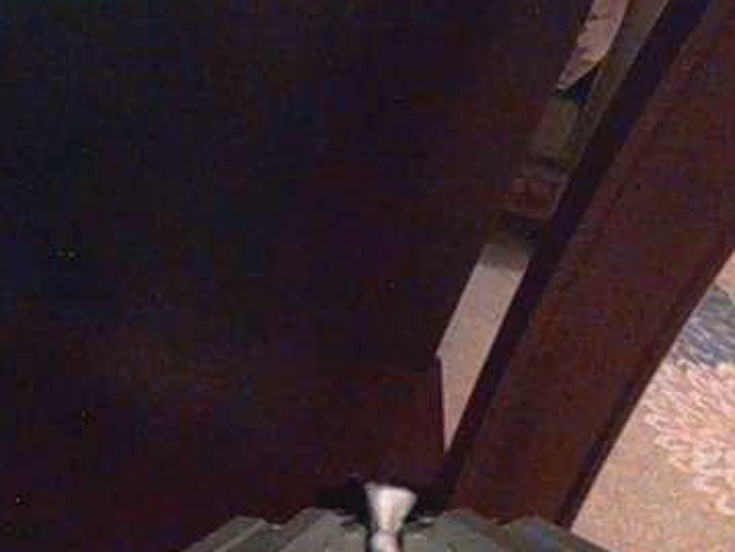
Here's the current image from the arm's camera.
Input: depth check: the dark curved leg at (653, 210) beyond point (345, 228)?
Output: no
